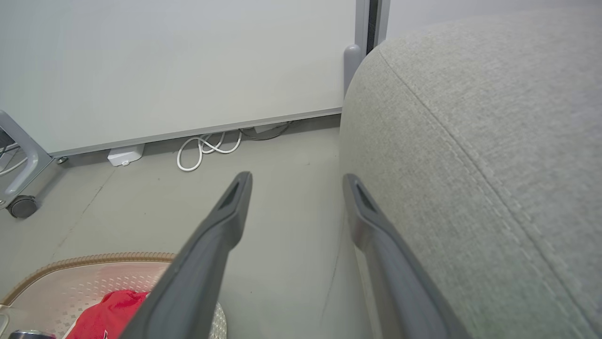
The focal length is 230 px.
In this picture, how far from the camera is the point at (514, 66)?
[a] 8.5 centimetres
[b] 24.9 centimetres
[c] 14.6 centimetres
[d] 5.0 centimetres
c

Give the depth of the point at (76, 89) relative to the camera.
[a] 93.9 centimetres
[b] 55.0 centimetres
b

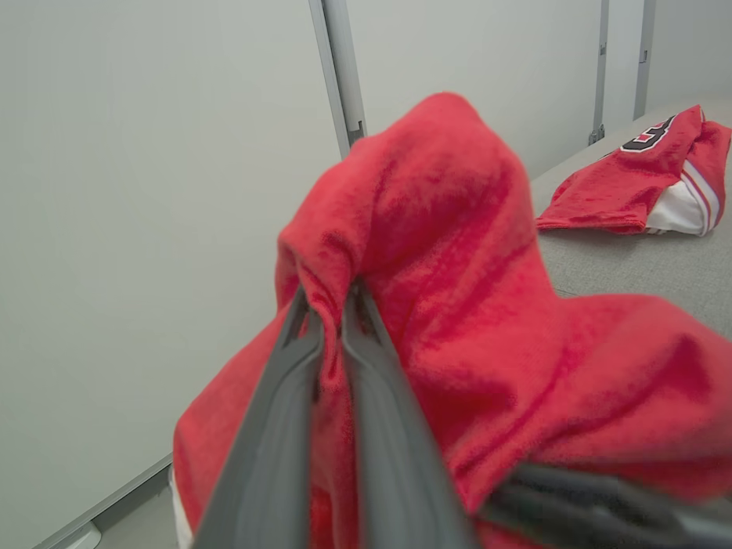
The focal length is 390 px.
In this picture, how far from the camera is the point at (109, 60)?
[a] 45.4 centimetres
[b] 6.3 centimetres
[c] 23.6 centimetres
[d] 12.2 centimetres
a

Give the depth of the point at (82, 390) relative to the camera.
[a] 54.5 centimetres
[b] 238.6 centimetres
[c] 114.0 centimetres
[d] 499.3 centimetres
a

